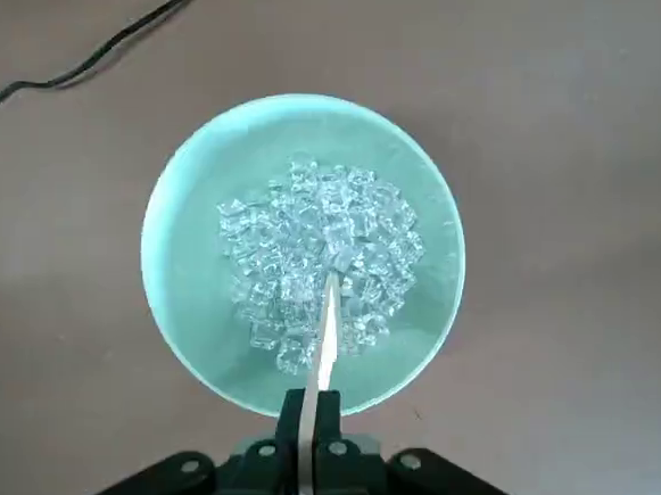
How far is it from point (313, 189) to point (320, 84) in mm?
90

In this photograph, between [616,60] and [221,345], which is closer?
[221,345]

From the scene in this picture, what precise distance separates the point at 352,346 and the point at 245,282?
9.2 centimetres

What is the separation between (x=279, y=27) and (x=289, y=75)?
1.48 inches

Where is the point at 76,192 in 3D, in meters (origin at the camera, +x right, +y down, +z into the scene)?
(-0.215, -0.046, 0.376)

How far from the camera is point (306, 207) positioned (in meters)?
0.322

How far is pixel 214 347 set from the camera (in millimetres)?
298

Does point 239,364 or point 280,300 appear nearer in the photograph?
point 239,364

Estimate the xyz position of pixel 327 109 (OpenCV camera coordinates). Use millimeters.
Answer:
(-2, -79, 254)

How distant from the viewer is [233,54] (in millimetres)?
353

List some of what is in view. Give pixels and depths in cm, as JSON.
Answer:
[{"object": "wooden spoon", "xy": [325, 331], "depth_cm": 20.5}]

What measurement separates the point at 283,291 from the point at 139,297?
0.456ft

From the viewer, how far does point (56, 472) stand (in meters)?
0.405

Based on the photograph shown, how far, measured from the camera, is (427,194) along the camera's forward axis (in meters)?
0.271

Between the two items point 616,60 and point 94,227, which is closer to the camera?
point 616,60

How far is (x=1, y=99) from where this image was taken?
374 mm

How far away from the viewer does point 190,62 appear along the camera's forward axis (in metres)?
0.357

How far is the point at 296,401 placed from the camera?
0.137 metres
